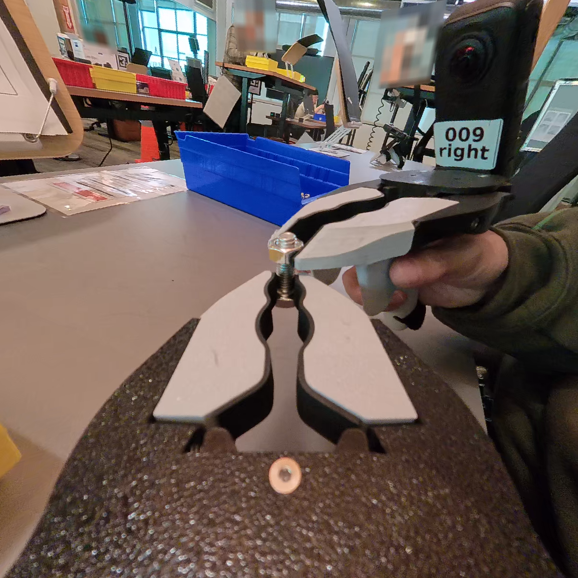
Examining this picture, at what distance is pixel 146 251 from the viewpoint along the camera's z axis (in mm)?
331

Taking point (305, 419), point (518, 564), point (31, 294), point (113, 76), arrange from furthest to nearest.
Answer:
point (113, 76), point (31, 294), point (305, 419), point (518, 564)

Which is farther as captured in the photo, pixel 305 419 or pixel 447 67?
pixel 447 67

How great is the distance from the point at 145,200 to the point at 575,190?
5.348 meters

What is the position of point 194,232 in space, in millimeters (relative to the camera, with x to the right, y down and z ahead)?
(-144, -85, 396)

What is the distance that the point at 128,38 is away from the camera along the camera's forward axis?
5.069 m

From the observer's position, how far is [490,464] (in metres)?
0.053

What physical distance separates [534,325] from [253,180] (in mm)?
411

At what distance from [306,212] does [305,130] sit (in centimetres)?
524.5

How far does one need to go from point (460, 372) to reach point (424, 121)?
4.081 m

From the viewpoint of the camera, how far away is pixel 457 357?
0.263 metres

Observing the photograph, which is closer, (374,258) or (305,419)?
(305,419)

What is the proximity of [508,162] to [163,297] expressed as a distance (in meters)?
0.300

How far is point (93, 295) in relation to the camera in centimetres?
25.0

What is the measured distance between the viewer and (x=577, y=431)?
168mm

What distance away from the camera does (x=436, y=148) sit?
19.1 centimetres

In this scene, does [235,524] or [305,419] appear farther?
[305,419]

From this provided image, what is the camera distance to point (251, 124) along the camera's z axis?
889mm

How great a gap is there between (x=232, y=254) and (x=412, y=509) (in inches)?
13.58

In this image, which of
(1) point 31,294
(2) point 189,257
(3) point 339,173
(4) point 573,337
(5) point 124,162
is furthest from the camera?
(5) point 124,162

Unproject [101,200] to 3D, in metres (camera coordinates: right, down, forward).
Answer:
(-0.313, -0.146, 0.435)

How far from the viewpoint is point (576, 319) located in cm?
19.1

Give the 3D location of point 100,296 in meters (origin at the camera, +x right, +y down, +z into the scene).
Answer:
(-0.184, 0.008, 0.252)
